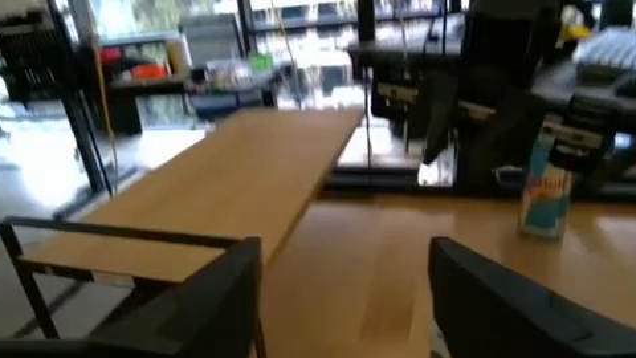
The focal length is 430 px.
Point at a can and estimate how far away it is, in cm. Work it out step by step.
Location: (545, 203)
Edges: (526, 172), (571, 181)
Size in pixels = sqrt((571 - 526)^2 + (181 - 172)^2) = 46 px
Real size: about 4.9 cm
Distance from the camera = focal length * real size / size in pixels = 430 * 4.9 / 46 = 45.8 cm
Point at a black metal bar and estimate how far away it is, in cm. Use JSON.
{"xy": [5, 230], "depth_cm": 31.6}
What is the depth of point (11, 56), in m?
2.192
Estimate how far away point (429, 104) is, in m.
0.324
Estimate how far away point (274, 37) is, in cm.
312.3
